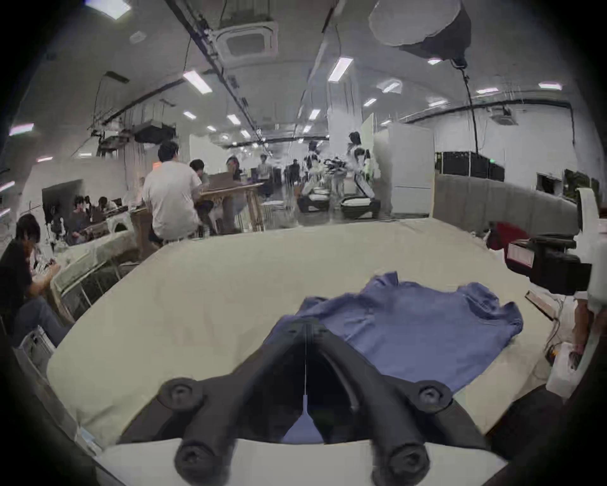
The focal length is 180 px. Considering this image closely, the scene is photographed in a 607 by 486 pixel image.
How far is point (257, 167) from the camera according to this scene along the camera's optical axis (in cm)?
714.1

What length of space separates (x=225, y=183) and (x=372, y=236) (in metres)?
1.818

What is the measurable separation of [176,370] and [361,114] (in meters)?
6.771

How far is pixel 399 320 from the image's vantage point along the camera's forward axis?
0.346 metres

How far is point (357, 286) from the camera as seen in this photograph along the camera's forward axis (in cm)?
50.1

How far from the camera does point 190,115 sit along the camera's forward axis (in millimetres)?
4945

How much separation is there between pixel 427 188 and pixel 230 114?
7.059 meters

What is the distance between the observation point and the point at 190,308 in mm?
433

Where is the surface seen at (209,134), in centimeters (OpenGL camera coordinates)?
(-393.7, 454.1, -592.4)

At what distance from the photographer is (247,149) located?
6.885 m

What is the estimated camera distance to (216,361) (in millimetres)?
282

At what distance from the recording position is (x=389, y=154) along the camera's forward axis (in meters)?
2.742

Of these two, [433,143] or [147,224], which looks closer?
[147,224]

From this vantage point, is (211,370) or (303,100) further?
(303,100)

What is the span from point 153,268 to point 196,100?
296.91 inches

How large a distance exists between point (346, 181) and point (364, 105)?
4.801 m

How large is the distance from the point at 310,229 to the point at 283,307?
0.682m

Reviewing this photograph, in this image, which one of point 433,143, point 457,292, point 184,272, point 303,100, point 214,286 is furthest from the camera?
point 303,100

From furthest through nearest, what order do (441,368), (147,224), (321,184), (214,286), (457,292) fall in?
(321,184)
(147,224)
(214,286)
(457,292)
(441,368)

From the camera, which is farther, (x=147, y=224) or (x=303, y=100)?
(x=303, y=100)

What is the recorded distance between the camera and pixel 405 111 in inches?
218.19

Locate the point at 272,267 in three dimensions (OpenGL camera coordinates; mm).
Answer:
(-115, -88, -655)

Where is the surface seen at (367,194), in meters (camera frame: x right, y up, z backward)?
(1.134, 0.870, -3.010)
